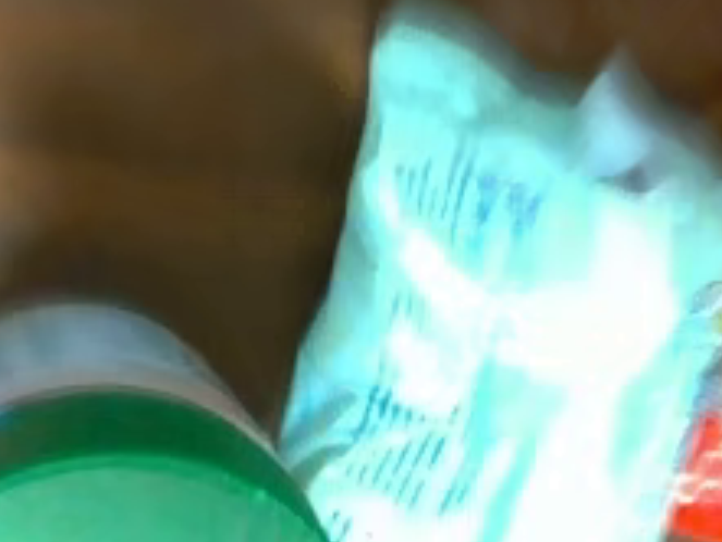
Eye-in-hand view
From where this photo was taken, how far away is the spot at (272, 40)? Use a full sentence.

The distance from the camera to the spot at (272, 40) comes out to 0.198 metres.

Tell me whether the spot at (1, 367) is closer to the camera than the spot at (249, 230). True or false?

True.

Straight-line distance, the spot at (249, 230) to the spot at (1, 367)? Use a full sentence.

Going straight from the spot at (249, 230) to the spot at (1, 367) covers 0.061 metres.

